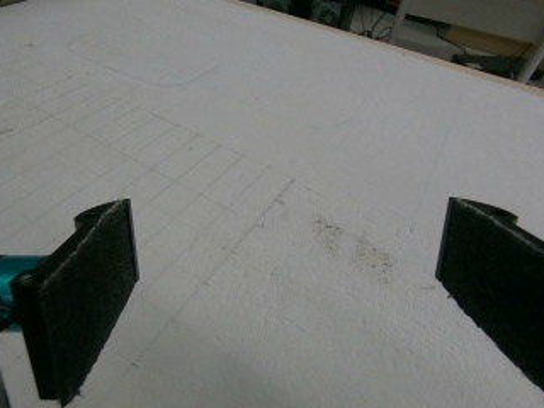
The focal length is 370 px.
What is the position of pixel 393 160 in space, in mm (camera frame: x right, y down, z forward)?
(86, -31, 269)

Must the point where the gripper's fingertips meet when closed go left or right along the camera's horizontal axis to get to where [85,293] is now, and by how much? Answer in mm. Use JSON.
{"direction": "left", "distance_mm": 37}

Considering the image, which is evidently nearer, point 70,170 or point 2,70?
point 70,170

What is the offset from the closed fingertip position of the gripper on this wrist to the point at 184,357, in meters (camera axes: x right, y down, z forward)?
(-0.038, 0.055, 0.037)

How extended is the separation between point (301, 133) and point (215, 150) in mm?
69

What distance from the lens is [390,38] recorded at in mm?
1795

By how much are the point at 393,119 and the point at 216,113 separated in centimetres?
14.4

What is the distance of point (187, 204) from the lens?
21.2 cm

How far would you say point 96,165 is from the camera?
22.4cm

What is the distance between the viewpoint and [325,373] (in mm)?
154

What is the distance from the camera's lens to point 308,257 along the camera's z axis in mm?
196

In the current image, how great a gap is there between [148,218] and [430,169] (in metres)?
0.194

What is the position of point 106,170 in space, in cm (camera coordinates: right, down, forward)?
(-10.3, -2.1, 22.2)

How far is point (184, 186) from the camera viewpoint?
22.2 cm

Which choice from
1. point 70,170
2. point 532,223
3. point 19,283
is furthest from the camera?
point 532,223

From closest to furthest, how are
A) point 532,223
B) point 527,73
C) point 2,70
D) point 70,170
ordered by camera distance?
1. point 70,170
2. point 532,223
3. point 2,70
4. point 527,73

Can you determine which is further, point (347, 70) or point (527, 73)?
point (527, 73)

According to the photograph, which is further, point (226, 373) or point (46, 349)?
point (226, 373)

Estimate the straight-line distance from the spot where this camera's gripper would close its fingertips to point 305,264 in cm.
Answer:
8.5

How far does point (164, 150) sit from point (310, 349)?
15.7 cm

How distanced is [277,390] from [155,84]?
10.08 inches

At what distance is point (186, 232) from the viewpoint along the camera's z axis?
7.77 inches

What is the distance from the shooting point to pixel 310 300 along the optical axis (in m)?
0.178

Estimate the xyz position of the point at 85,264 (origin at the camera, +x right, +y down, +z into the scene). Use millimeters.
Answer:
(-36, 12, 69)

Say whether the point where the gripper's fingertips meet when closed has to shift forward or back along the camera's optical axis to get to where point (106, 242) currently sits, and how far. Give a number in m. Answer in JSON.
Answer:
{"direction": "back", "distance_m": 0.034}

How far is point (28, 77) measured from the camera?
0.290 metres

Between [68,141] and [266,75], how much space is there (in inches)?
7.10
